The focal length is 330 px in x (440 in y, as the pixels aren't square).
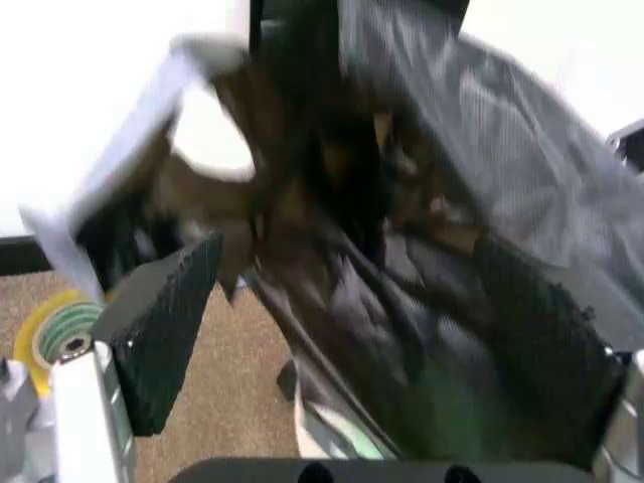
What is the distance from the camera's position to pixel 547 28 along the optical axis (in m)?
0.609

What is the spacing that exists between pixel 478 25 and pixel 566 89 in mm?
253

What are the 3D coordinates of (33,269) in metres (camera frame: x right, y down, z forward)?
(-0.433, 0.030, 0.483)

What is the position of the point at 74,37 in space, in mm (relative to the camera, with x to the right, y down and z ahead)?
(-280, -174, 366)

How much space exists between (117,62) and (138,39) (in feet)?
0.113

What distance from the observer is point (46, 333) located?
1.328 feet

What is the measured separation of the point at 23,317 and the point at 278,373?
14.05 inches

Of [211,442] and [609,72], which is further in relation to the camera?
[609,72]

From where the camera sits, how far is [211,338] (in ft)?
1.627

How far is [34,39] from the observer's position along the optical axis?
355 mm

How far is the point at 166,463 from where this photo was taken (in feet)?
1.267

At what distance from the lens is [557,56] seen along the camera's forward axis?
25.84 inches

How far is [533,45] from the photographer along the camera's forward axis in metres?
0.618

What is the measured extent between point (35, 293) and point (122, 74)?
28.0 centimetres

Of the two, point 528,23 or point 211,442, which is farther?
point 528,23

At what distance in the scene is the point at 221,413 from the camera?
1.429ft

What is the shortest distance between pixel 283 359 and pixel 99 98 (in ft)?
1.191

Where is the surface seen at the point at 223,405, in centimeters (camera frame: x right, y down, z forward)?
(-13.3, 16.5, 44.2)

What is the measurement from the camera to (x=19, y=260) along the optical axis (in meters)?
0.469

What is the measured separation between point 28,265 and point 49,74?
0.232 meters
